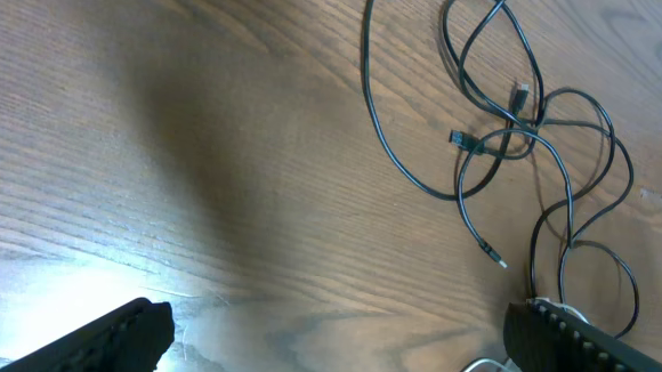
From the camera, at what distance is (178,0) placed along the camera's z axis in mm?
263

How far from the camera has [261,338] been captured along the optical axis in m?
0.28

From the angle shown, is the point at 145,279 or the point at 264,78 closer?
the point at 145,279

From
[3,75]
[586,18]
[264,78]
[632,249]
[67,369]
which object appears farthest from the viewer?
[632,249]

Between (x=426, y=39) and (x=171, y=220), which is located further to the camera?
(x=426, y=39)

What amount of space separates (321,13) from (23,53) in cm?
20.5

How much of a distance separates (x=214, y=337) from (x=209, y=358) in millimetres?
16

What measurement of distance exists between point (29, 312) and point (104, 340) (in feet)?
0.71

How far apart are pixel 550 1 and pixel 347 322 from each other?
431 mm

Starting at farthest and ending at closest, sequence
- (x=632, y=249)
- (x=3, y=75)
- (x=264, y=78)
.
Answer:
(x=632, y=249) > (x=264, y=78) > (x=3, y=75)

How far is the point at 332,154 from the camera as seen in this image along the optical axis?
31.2 centimetres

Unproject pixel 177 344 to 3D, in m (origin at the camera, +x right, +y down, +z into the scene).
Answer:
(-0.108, 0.111, 0.261)

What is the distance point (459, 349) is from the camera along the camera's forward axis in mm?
368

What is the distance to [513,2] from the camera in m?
0.40

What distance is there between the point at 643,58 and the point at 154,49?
24.75 inches

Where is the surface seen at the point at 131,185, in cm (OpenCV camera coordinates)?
(-13.3, 0.0, 25.0)

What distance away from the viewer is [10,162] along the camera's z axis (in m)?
0.22

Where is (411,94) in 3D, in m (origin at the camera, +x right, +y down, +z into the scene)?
(0.075, -0.086, 0.345)

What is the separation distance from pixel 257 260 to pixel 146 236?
0.259 ft

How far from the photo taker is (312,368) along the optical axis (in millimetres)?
302

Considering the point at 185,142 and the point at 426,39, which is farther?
the point at 426,39

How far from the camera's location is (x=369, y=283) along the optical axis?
326mm

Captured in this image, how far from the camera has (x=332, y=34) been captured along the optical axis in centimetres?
31.3
